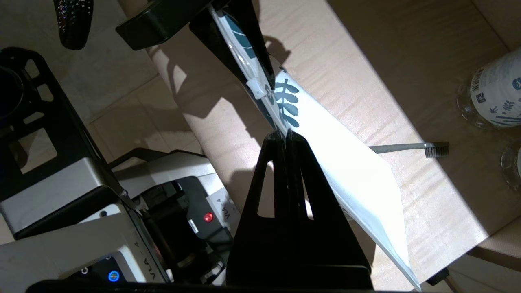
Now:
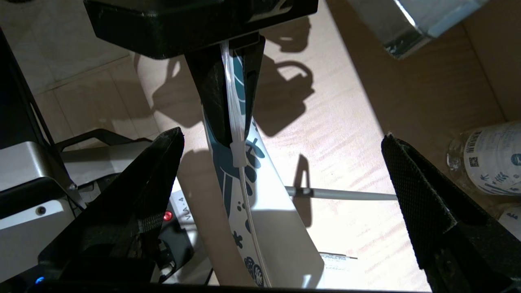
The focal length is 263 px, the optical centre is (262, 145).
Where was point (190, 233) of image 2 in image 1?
hidden
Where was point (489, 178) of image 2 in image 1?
[498, 110]
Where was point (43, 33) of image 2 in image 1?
[77, 74]
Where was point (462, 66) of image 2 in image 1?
[457, 13]
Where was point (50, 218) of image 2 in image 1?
[111, 217]
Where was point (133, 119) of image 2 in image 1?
[164, 136]
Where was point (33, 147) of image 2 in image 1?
[89, 162]
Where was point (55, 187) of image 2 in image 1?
[111, 193]
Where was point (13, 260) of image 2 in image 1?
[92, 247]
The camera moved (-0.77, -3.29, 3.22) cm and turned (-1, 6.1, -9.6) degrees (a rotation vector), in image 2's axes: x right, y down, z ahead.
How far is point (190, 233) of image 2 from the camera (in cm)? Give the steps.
Same point in image 1: hidden, so can't triangulate
Depth by eye ≈ 76.1 cm
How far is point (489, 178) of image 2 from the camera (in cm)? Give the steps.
Same point in image 1: (498, 110)
Lens distortion: small
Corrected for the turn = (498, 110) rotated by (1, -6.1, 9.6) degrees = (455, 143)
Parallax in y = 143 - 178 = -35 px
Pixels from centre = 143 - 145 = -2 px
Depth = (focal length × move down - pixels from centre × move ahead) / parallax = (263 × (-3.29) - (-2) × 3.22) / (-35) = (-865.27 - (-6.44)) / (-35) = -858.83 / (-35) = 24.5 cm
